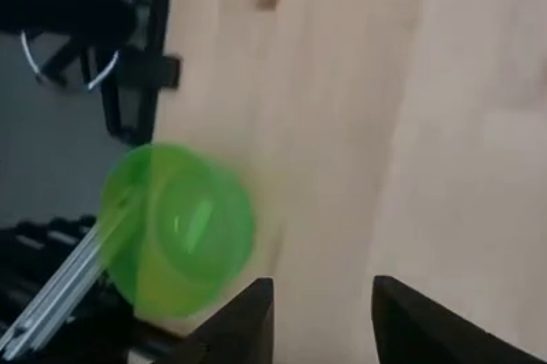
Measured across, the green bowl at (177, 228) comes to 11.9 cm.
